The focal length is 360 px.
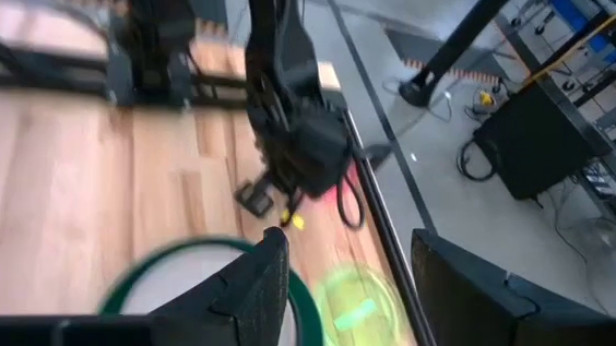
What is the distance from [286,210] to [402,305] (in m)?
0.244

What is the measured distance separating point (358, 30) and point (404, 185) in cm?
148.8

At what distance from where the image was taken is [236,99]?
2.165 feet

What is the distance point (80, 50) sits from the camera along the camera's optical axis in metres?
0.593

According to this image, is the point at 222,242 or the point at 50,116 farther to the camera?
the point at 50,116

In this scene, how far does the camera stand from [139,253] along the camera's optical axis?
0.457 metres

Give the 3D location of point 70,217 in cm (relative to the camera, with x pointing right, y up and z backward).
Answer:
(-29.7, -5.6, -45.0)

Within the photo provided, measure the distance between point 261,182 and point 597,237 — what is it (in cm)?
300.2

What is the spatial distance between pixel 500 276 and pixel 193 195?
50.7cm

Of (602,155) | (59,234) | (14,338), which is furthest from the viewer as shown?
(602,155)

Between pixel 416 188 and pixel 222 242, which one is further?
pixel 416 188

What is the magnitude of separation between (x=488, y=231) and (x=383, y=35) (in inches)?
71.67

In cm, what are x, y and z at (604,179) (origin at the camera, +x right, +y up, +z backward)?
(223.4, -4.9, -254.7)

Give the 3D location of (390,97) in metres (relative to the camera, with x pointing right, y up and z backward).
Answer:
(0.587, 0.532, -2.497)

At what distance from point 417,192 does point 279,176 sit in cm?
169.9

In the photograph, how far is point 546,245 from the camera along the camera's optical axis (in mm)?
2243

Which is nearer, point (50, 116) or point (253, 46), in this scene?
point (253, 46)

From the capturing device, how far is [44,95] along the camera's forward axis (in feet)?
1.746

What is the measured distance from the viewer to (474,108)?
2.905 meters

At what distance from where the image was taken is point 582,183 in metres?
2.632

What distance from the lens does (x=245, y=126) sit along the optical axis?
65.2 cm

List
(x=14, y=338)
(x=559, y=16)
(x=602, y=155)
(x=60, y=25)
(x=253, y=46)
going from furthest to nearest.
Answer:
(x=559, y=16), (x=602, y=155), (x=60, y=25), (x=253, y=46), (x=14, y=338)

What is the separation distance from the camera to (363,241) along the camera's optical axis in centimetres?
60.7
